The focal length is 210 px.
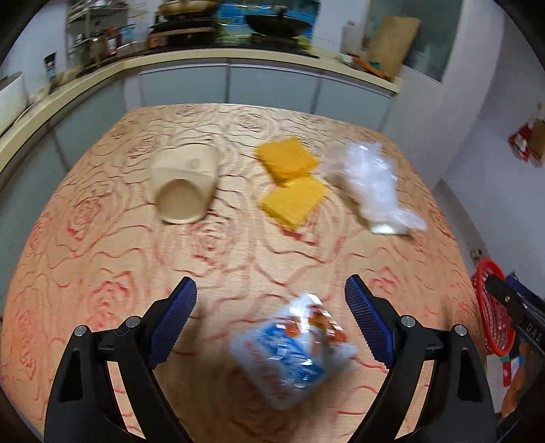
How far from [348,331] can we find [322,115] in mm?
874

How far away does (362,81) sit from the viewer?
0.67m

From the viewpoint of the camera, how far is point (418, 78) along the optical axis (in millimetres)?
547

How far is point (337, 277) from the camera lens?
0.18m

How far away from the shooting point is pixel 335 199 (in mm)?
251

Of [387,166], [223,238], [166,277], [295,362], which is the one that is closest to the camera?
[295,362]

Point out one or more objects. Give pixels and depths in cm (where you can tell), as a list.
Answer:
- blue-and-white snack wrapper (293,351): 13.6 cm
- tipped paper cup (184,184): 16.7 cm
- rose-patterned table (102,273): 14.8 cm
- crumpled clear plastic bag (371,181)

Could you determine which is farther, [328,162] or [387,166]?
[328,162]

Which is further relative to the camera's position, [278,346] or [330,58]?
[330,58]

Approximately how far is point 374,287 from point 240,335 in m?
0.13

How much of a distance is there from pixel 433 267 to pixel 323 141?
270 millimetres

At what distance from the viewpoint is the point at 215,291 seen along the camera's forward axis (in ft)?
0.53

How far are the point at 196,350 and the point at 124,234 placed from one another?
0.14 meters

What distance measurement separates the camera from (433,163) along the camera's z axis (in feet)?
2.38

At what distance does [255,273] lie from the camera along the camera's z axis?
17.7cm

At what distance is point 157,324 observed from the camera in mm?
70

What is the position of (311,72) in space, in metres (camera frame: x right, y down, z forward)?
(0.156, -0.587, 0.649)

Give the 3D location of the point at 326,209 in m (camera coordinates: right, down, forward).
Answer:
(0.065, -0.017, 0.238)
